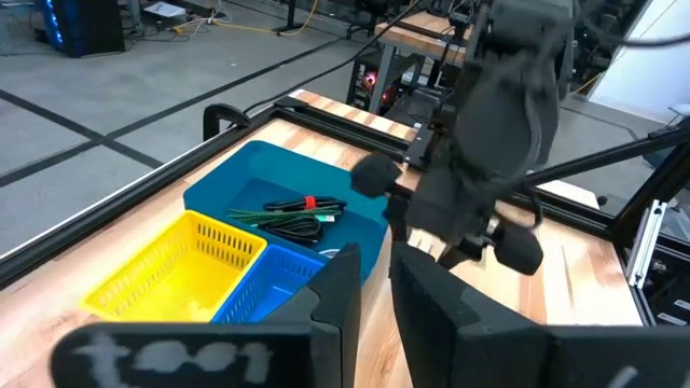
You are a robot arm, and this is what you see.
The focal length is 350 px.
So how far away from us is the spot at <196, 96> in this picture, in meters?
It's roughly 2.712 meters from the lens.
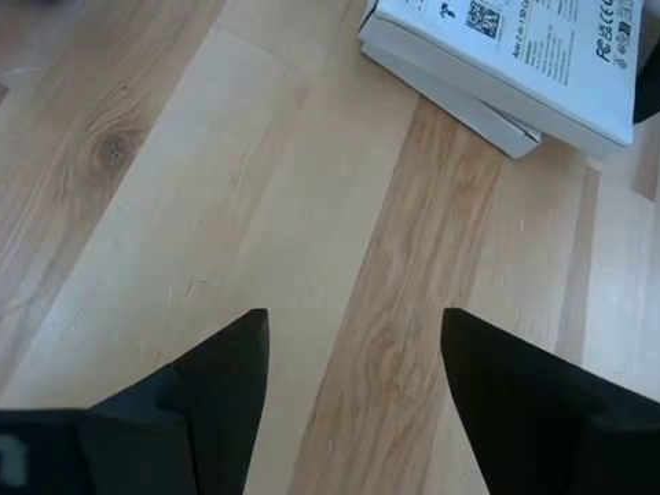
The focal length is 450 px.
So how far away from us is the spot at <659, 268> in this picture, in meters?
It's roughly 0.212 meters from the lens.
